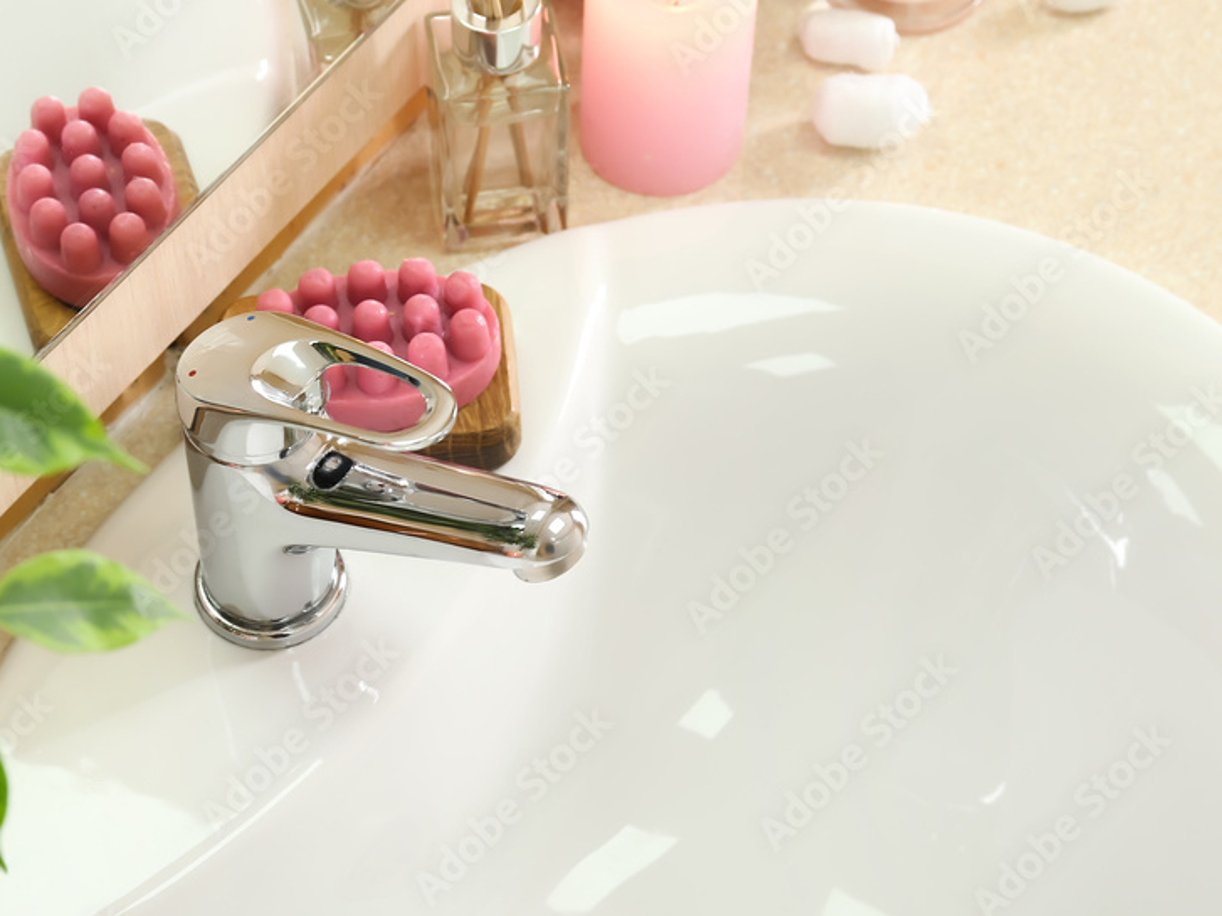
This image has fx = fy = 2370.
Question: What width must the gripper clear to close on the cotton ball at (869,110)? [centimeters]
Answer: around 2.9 cm

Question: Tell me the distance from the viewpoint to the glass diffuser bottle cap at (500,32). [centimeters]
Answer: around 89.4 cm

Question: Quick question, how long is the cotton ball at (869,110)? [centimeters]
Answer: around 4.6 cm

